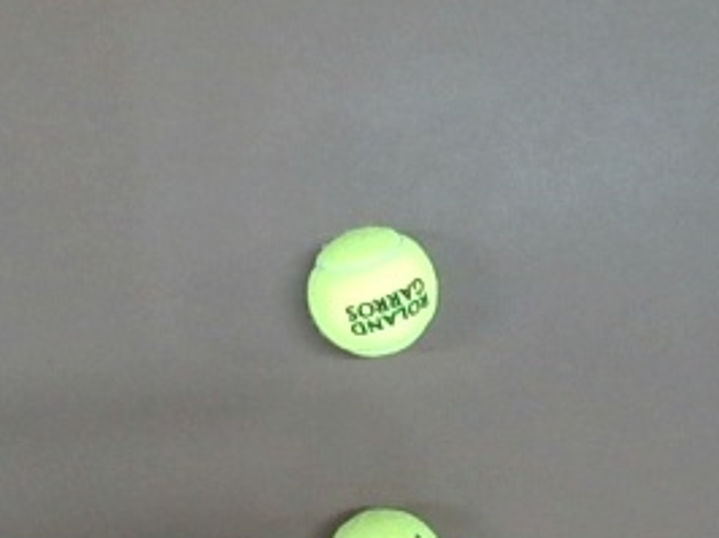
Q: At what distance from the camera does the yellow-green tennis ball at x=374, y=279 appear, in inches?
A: 20.7 in
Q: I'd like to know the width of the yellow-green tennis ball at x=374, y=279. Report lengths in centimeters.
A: 6.5 cm
